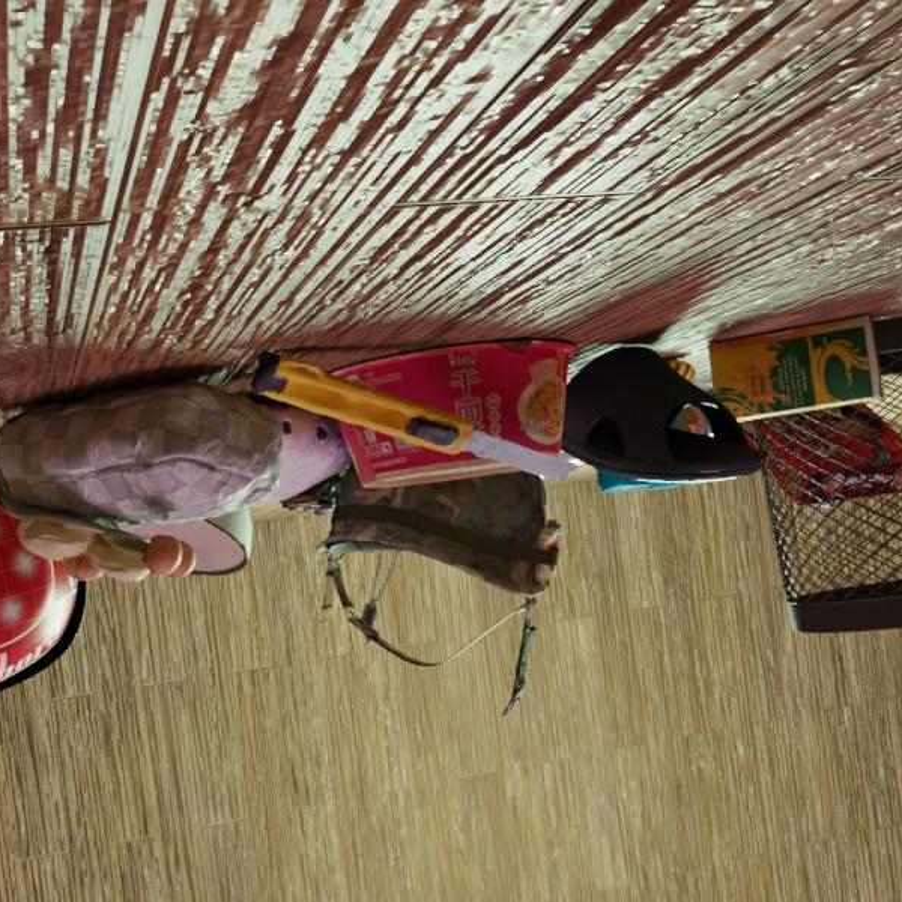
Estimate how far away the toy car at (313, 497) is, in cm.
123.5
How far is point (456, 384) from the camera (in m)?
0.899
